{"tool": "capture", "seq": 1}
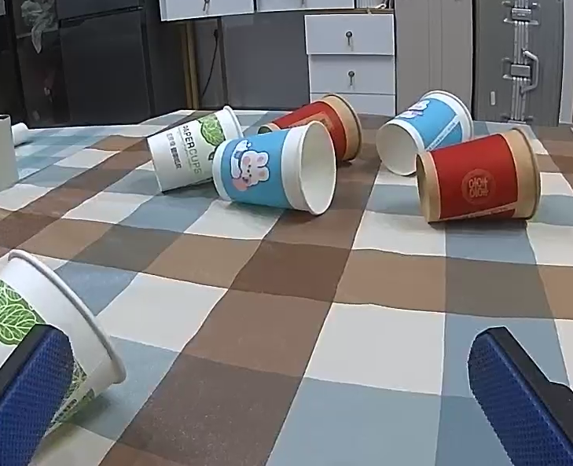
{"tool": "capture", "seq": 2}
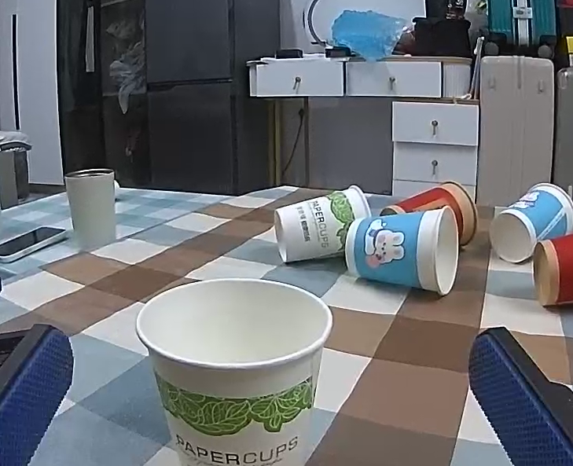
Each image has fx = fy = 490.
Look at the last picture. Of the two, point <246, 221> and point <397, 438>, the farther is point <246, 221>.
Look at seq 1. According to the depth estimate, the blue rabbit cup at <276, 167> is 360 millimeters from the camera.
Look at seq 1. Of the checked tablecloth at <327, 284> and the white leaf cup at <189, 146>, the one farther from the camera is the white leaf cup.
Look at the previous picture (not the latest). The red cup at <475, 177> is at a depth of 326 millimeters.
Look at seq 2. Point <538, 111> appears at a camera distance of 1594 millimeters.
